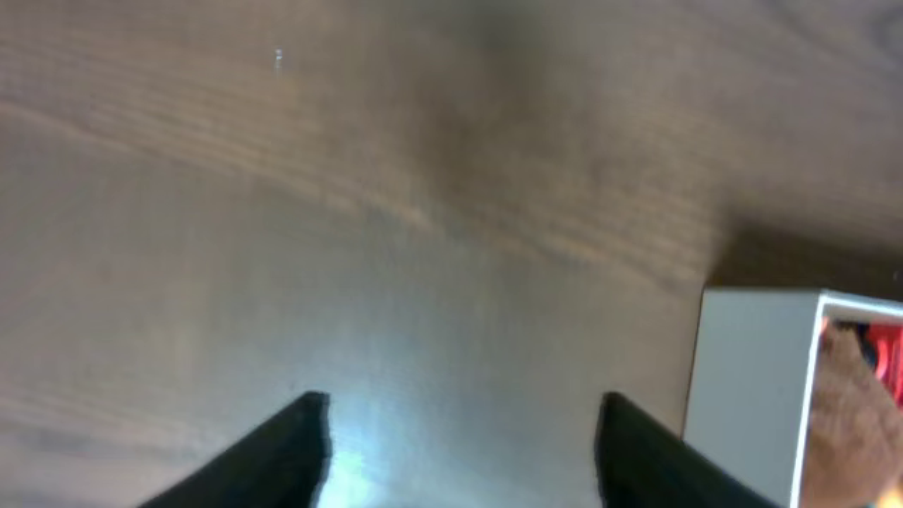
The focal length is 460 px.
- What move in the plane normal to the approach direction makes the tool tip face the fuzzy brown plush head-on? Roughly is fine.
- Right 9 inches, then down 5 inches.
